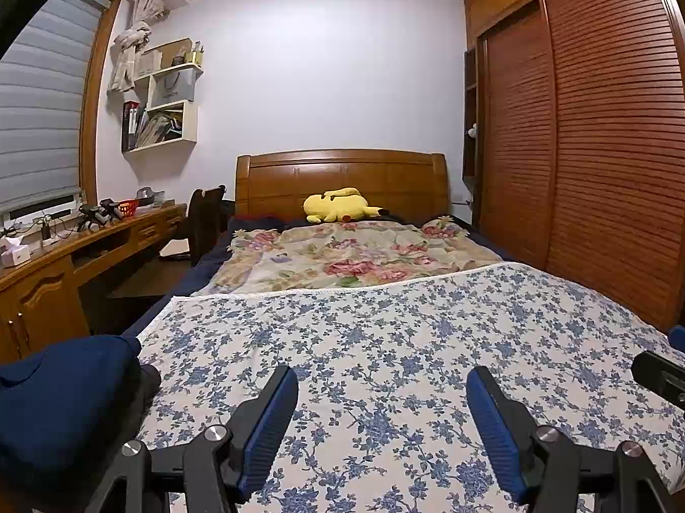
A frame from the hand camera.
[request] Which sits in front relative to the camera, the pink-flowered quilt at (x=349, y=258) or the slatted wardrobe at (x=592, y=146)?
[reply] slatted wardrobe
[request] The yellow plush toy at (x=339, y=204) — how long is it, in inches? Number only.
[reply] 15.4
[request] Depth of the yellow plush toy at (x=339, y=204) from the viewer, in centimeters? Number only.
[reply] 178.0
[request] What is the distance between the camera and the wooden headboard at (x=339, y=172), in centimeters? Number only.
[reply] 189.8
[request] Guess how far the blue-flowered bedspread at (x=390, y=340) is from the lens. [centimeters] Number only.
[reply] 70.1
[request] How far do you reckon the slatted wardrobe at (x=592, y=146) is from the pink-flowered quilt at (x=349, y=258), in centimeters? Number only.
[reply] 108.1
